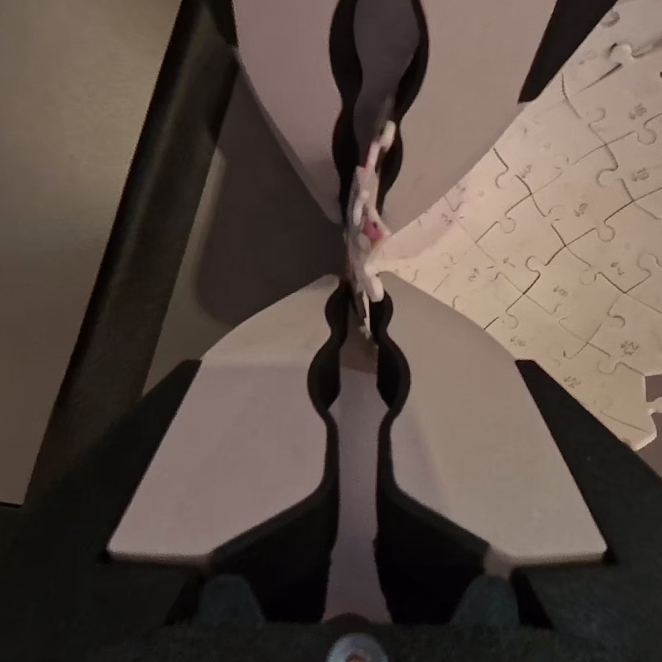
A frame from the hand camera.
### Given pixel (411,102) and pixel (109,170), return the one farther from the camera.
Looks like pixel (109,170).

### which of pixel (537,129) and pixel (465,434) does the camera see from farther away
The more distant is pixel (537,129).

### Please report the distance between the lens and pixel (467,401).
I'd say 3.3 inches.

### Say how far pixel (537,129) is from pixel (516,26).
Somewhere around 3.2 inches.

